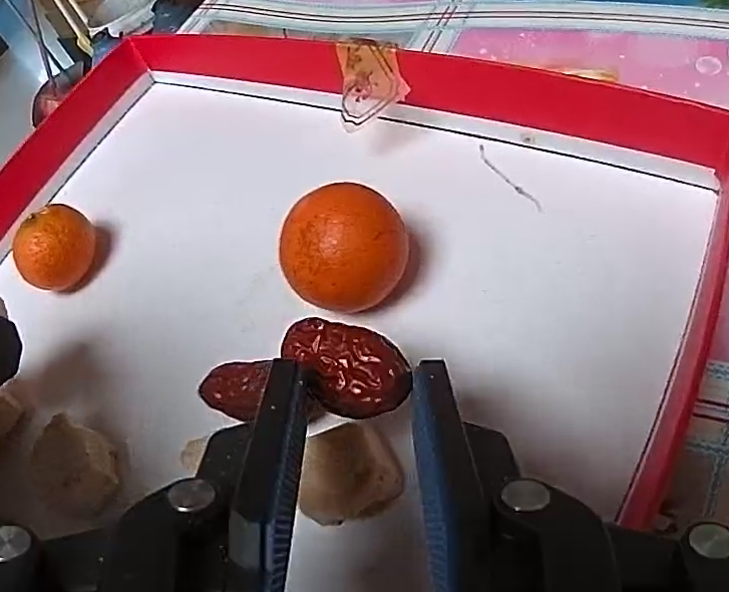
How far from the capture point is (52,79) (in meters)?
1.960

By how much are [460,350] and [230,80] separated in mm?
159

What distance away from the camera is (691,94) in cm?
17.7

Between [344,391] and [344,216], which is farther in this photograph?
[344,216]

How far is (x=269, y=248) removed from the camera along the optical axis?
0.193 metres

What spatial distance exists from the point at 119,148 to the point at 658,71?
223 millimetres

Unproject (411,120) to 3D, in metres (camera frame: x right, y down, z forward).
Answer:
(0.016, -0.060, 0.205)

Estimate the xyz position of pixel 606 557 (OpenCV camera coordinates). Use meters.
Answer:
(0.030, 0.034, 0.069)

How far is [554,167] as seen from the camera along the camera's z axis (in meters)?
0.177

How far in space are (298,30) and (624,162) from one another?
0.182 meters

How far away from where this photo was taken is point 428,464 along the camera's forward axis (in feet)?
0.315

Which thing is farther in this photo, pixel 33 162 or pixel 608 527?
pixel 33 162

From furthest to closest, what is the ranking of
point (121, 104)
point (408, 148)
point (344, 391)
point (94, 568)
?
point (121, 104), point (408, 148), point (344, 391), point (94, 568)

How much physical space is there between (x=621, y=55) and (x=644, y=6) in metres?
0.034

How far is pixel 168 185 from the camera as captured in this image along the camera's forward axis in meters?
0.227

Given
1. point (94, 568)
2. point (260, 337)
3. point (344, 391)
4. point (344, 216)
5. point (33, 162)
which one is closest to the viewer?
point (94, 568)

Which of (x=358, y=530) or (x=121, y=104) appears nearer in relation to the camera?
(x=358, y=530)

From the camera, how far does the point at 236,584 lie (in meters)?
0.070

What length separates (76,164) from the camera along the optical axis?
10.08 inches

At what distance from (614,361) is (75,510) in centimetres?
14.4

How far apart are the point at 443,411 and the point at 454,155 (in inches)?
4.33

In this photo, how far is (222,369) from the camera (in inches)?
6.11

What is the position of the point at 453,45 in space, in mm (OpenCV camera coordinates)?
(36, -100, 233)
